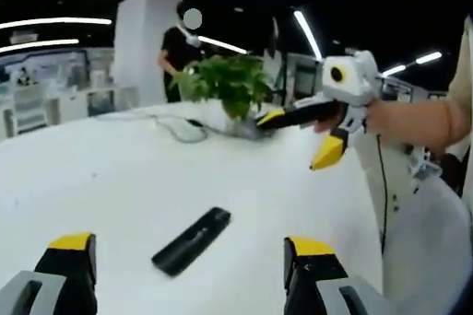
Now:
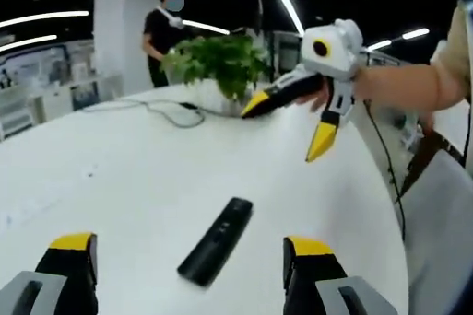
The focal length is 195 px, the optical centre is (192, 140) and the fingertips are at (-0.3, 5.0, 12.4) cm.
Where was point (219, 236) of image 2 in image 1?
[194, 238]
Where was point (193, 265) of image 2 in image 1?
[167, 258]
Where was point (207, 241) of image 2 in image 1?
[183, 240]
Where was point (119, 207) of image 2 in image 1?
[114, 206]
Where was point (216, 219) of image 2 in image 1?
[194, 223]
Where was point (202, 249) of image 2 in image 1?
[178, 245]
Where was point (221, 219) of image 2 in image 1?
[200, 224]
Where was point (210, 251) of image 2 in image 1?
[185, 249]
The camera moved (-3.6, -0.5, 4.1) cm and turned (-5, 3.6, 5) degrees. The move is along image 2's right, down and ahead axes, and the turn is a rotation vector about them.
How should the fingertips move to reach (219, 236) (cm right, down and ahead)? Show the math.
Match in image 1: (194, 238)
Lens distortion: significant, but it mostly cancels in the depth
Corrected for the turn = (194, 238) rotated by (5, -3.6, -5) degrees = (189, 218)
Parallax in x = 189 − 219 = -30 px
Pixels from centre = 189 − 192 = -3 px
Depth = (focal length × move right − pixels from centre × move ahead) ÷ parallax = (195 × (-3.6) − (-3) × 4.1) ÷ (-30) = (-702 − (-12.3)) ÷ (-30) = -689.7 ÷ (-30) = 23.0 cm
Right of the camera ≈ 3.5 cm
Down from the camera ≈ 12.6 cm
From the fingertips = (right, down, depth) − fingertips = (3.5, 12.6, 23.0) − (-0.3, 5.0, 12.4) = (3.8, 7.6, 10.6) cm
Between the fingers? no
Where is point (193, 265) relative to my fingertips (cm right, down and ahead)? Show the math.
Match in image 1: (167, 258)
Lens distortion: too large to triangulate
Depth by eye ≈ 18.4 cm
Right of the camera ≈ 0.0 cm
Down from the camera ≈ 13.9 cm
From the fingertips = (right, down, depth) − fingertips = (0.0, 13.9, 18.4) − (-0.3, 5.0, 12.4) = (0.3, 8.9, 6.0) cm
Between the fingers? no
